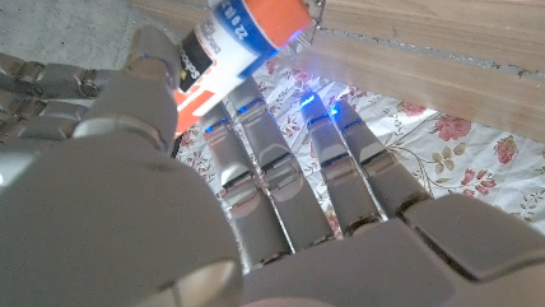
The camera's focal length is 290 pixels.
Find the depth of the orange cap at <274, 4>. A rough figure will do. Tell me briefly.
The depth is 11 cm.
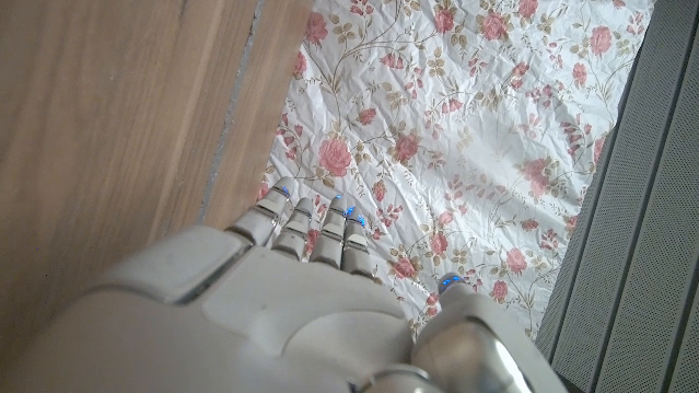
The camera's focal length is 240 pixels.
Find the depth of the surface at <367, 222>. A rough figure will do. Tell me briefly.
The depth is 59 cm.
